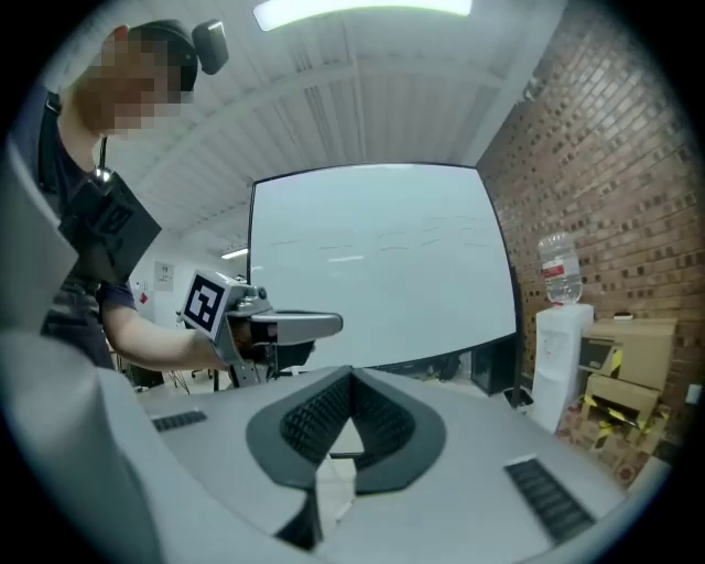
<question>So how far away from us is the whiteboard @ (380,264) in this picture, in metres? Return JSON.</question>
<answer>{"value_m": 0.638}</answer>
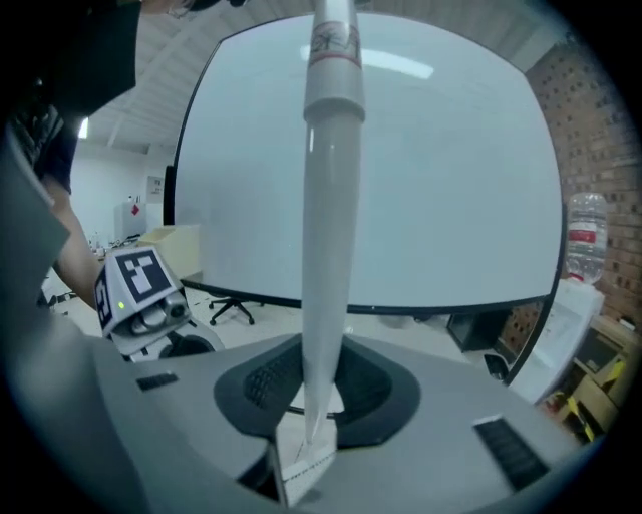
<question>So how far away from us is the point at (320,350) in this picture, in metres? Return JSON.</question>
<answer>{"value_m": 0.067}</answer>
